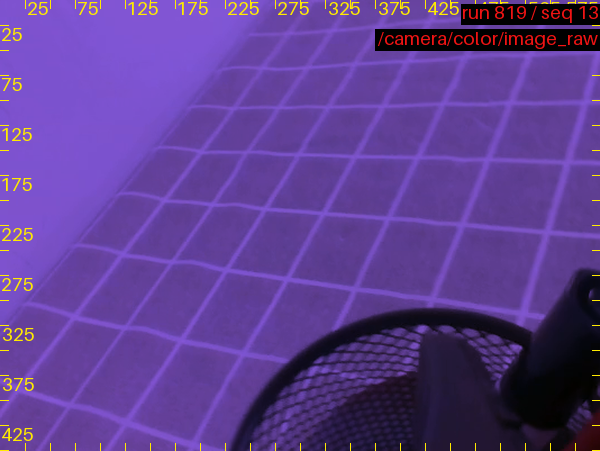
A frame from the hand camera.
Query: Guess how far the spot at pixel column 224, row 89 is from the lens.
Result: Around 50.5 centimeters
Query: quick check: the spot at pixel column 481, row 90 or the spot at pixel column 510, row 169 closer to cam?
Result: The spot at pixel column 510, row 169
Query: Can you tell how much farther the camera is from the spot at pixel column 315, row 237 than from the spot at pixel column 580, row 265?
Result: Around 6.6 centimeters
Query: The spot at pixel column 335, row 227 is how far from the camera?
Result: Around 36.0 centimeters
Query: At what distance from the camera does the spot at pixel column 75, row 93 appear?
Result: Around 42.4 centimeters
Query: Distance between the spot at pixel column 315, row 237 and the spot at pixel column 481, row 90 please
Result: Around 13.6 centimeters
